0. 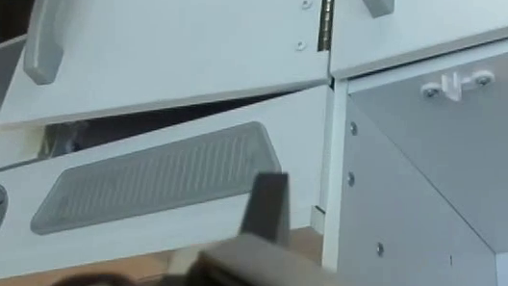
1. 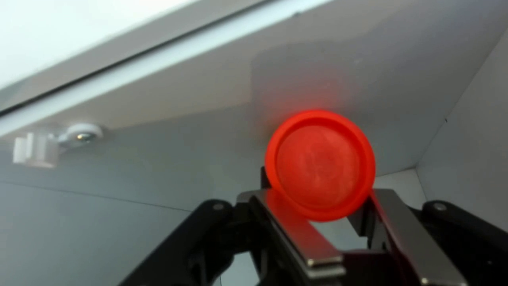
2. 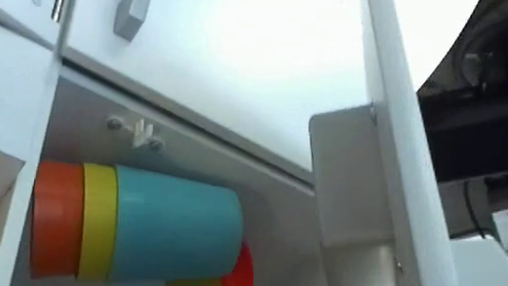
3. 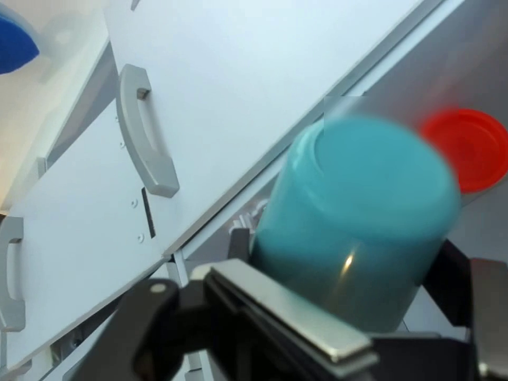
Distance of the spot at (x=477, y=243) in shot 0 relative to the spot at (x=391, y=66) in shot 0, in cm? 23.2
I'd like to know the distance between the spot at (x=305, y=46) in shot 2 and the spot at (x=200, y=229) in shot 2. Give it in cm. 20.1
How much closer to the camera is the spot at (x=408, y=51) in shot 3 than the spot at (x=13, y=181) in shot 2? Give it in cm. 17.3
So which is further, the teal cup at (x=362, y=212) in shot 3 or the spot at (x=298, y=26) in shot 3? spot at (x=298, y=26) in shot 3
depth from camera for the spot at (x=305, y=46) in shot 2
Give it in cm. 58.1
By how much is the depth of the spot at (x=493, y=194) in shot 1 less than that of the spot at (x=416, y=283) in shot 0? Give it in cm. 28.5
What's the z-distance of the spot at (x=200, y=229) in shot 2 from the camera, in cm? 44.4
